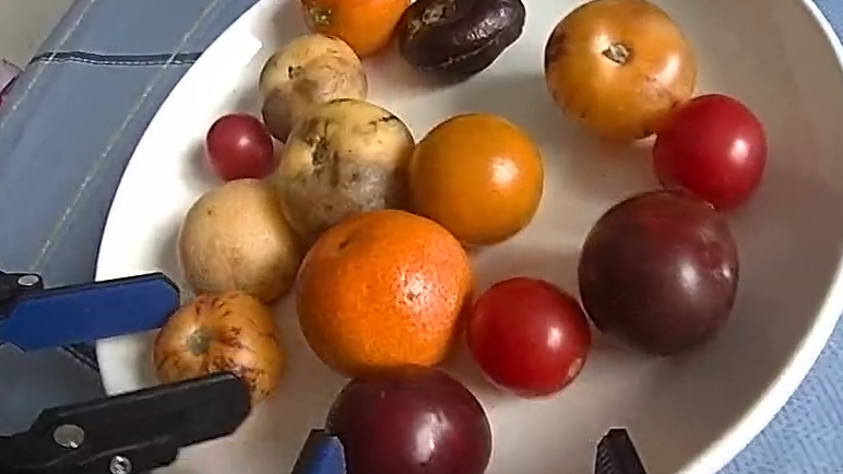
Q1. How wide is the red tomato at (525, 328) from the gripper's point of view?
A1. Approx. 2.8 centimeters

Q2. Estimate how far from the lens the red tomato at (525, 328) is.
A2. Approx. 15.8 centimeters

